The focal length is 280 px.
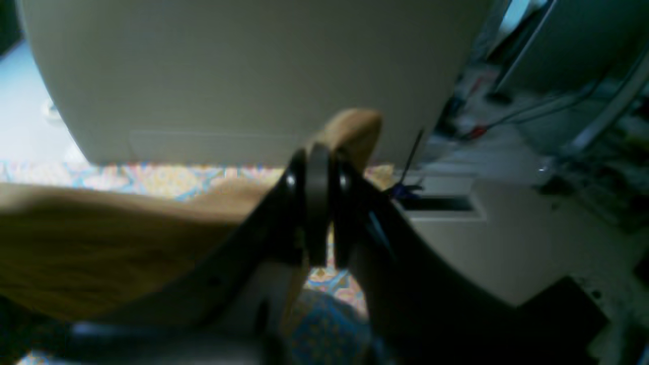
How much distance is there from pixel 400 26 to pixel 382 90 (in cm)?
10.0

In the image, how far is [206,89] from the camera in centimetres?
44.9

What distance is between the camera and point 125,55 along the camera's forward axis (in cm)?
40.1

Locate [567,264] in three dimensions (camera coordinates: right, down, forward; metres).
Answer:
(0.462, 0.154, 0.521)

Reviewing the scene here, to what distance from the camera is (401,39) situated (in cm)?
41.6

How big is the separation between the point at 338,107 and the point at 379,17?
150mm

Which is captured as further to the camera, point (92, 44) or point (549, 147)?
point (549, 147)

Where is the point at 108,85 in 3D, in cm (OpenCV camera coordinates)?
(-33.6, -15.3, 43.2)

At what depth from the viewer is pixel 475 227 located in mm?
568

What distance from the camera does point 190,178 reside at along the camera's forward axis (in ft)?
1.80

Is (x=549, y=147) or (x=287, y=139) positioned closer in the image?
(x=287, y=139)

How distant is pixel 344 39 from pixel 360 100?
10.6 centimetres

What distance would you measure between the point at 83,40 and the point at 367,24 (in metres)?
0.40

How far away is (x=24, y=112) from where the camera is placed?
0.61 meters

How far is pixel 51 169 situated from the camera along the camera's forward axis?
51.9 centimetres

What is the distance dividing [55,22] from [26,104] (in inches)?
16.94

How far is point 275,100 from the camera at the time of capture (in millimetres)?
471

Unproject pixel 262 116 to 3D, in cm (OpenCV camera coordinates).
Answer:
(-10.8, -11.8, 49.3)

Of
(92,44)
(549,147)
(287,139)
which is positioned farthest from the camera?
(549,147)

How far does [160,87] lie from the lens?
442 mm

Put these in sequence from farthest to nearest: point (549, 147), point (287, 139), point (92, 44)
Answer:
1. point (549, 147)
2. point (287, 139)
3. point (92, 44)

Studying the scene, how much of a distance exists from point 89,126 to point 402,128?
571 millimetres

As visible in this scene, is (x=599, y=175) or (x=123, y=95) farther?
(x=599, y=175)
